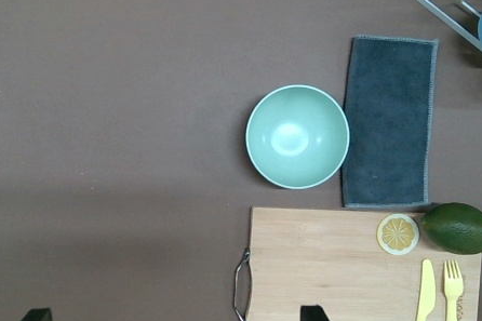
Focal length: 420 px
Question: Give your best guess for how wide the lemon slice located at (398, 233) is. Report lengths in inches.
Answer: 2.3 in

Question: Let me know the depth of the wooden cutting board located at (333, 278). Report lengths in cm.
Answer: 58.4 cm

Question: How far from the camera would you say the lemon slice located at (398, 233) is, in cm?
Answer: 58.0 cm

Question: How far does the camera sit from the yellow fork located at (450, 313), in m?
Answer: 0.586 m

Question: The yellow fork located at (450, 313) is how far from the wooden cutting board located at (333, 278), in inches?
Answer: 6.9 in

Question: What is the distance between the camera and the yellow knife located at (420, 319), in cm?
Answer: 58.6 cm

